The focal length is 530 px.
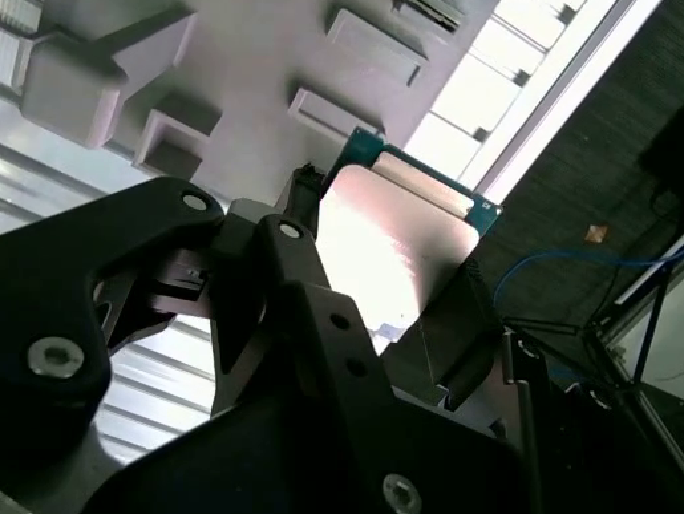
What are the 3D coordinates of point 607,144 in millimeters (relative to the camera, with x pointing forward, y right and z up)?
(1180, 591, 251)

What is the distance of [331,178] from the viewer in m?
0.156

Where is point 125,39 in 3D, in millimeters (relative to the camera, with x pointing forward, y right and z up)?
(209, -86, 86)

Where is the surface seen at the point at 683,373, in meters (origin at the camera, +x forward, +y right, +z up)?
(1.363, 0.892, -0.306)

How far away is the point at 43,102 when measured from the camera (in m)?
0.176

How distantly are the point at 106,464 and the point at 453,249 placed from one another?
0.113 meters

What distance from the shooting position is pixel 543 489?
77 mm

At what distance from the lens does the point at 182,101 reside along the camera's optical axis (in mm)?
308

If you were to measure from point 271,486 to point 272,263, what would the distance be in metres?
0.047

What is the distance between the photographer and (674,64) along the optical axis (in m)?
1.095

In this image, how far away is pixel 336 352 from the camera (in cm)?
8.2

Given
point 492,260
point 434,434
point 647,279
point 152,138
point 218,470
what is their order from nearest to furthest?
point 218,470
point 434,434
point 152,138
point 647,279
point 492,260

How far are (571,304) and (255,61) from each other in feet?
4.288

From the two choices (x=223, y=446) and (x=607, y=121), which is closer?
(x=223, y=446)

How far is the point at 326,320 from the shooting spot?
8.8cm

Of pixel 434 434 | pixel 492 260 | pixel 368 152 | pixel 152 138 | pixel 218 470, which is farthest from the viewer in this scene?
pixel 492 260

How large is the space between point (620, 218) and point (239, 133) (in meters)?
1.198

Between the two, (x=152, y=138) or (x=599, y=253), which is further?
(x=599, y=253)

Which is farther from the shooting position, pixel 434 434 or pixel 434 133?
pixel 434 133

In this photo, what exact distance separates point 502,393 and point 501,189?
263mm

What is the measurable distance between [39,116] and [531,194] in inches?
47.42

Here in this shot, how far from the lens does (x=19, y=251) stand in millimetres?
77

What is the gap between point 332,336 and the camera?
0.085 meters
